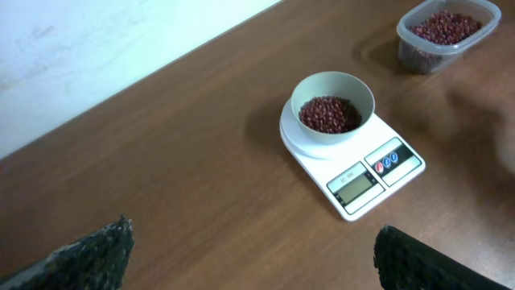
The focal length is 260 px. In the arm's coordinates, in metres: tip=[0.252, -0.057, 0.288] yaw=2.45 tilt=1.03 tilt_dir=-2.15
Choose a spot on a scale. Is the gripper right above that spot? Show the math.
Scale: at (360, 168)
Going straight down, the gripper lands at: (295, 289)
Gap right in the image ~ 0.109 m
Gap up in the image ~ 0.160 m
Image right, in the arm's axes = (cos(yaw), sin(yaw)) = (cos(2.45), sin(2.45)) = (-0.770, 0.638)
Image up, in the arm's axes = (-sin(yaw), cos(yaw)) = (-0.638, -0.770)
Move = gap right * image right + gap up * image up = 0.109 * (-0.770, 0.638) + 0.160 * (-0.638, -0.770) = (-0.186, -0.054) m
Goal = tip + move = (0.252, -0.057) + (-0.186, -0.054) = (0.066, -0.111) m
Distance to move = sqrt((-0.186)**2 + (-0.054)**2) = 0.194 m
Lined up (within 0.02 m)? 0.194 >= 0.02, so no
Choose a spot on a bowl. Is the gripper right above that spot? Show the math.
Bowl: at (336, 84)
Going straight down, the gripper lands at: (295, 289)
Gap right in the image ~ 0.089 m
Gap up in the image ~ 0.289 m
Image right, in the arm's axes = (cos(yaw), sin(yaw)) = (cos(2.45), sin(2.45)) = (-0.770, 0.638)
Image up, in the arm's axes = (-sin(yaw), cos(yaw)) = (-0.638, -0.770)
Move = gap right * image right + gap up * image up = 0.089 * (-0.770, 0.638) + 0.289 * (-0.638, -0.770) = (-0.253, -0.166) m
Goal = tip + move = (0.252, -0.057) + (-0.253, -0.166) = (-0.001, -0.223) m
Distance to move = sqrt((-0.253)**2 + (-0.166)**2) = 0.303 m
Lined up (within 0.02 m)? 0.303 >= 0.02, so no
